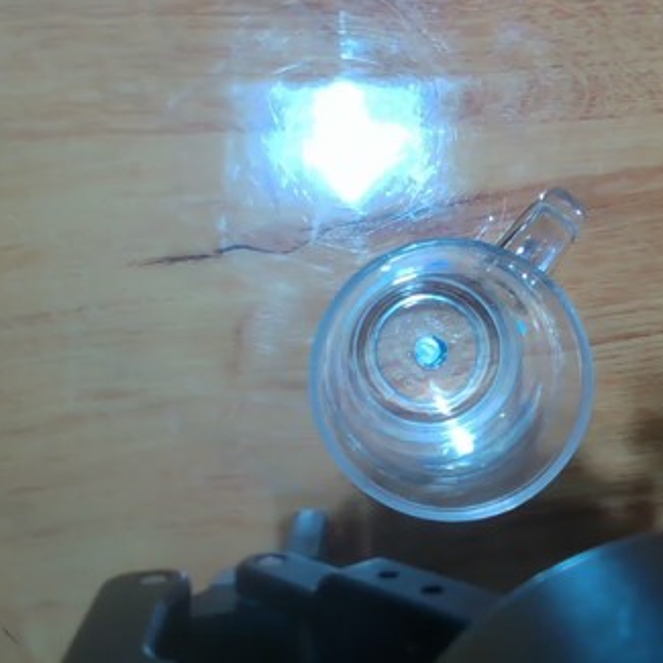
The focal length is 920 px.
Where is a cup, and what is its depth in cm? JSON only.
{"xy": [453, 380], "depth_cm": 42.2}
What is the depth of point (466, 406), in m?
0.421
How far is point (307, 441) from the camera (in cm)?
42.8
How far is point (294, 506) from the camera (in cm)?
42.7
